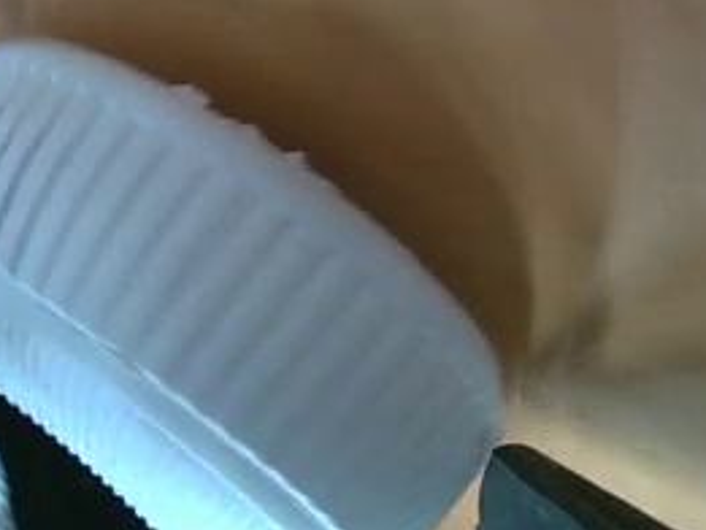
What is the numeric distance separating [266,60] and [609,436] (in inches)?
2.55

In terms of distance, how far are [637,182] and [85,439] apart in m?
0.067

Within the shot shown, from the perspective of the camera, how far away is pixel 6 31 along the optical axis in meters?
0.166

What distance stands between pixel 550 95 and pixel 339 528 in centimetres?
5.2

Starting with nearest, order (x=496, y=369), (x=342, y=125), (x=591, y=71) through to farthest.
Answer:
(x=591, y=71) → (x=342, y=125) → (x=496, y=369)

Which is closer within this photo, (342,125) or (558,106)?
(558,106)

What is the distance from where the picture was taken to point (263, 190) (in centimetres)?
12.5

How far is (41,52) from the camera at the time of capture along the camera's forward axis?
0.433ft

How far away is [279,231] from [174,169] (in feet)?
0.043

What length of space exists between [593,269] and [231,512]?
0.048 meters

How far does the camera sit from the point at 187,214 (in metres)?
0.124

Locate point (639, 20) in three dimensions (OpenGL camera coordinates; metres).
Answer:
(0.023, 0.020, -0.102)

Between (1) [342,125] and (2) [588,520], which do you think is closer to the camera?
(2) [588,520]

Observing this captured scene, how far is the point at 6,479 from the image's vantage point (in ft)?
0.508

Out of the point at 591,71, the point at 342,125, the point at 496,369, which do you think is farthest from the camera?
the point at 496,369

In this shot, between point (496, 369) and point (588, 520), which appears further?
point (496, 369)

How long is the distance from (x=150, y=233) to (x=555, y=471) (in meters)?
0.050

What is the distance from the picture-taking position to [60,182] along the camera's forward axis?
125 mm

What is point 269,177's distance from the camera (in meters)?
0.125

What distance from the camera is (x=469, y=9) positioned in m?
0.112

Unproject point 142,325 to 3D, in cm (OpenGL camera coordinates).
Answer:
(-2.3, -0.7, -12.3)

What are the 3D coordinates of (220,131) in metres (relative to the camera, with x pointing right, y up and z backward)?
(-0.015, 0.015, -0.126)

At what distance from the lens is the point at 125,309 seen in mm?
123
